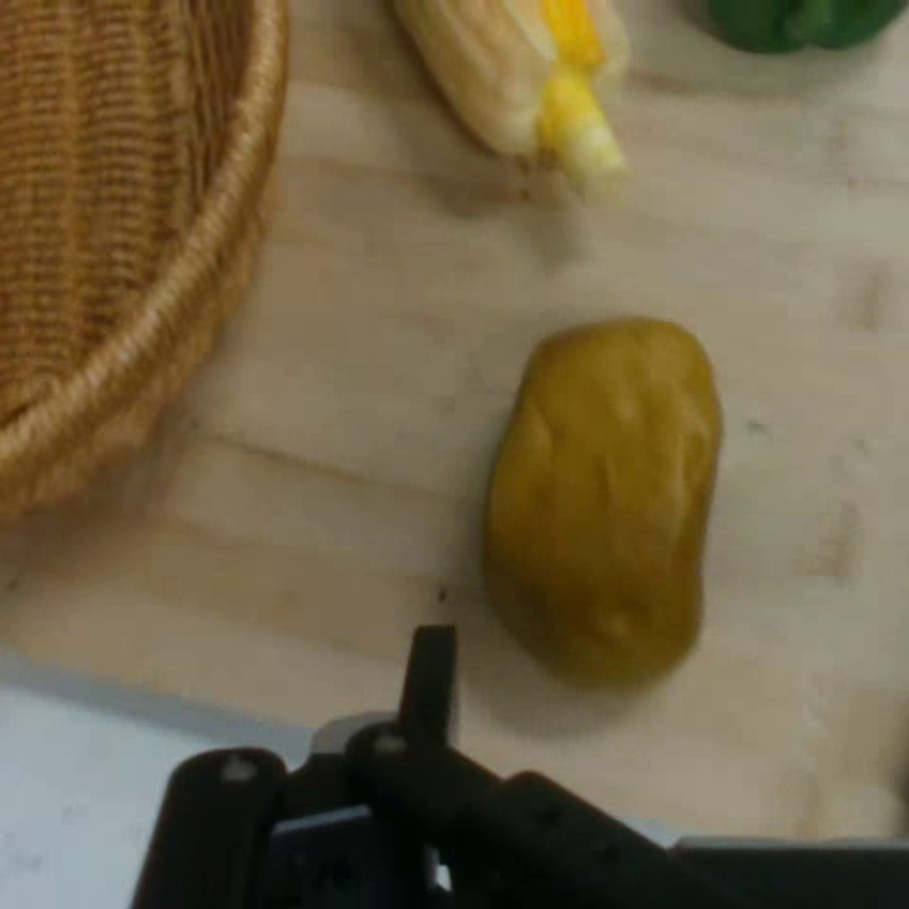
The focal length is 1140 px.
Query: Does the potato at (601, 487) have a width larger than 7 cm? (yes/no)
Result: no
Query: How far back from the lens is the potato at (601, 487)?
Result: 25.9 cm
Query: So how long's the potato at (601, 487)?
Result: 8.5 cm
